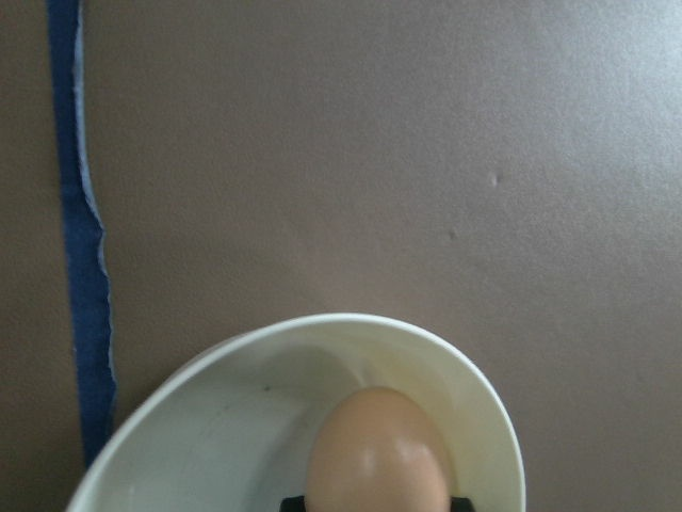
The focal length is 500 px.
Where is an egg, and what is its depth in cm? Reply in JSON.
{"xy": [379, 459], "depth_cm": 14.0}
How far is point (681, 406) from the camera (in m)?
0.24
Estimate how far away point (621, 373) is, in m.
0.22
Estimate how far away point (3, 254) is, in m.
0.13
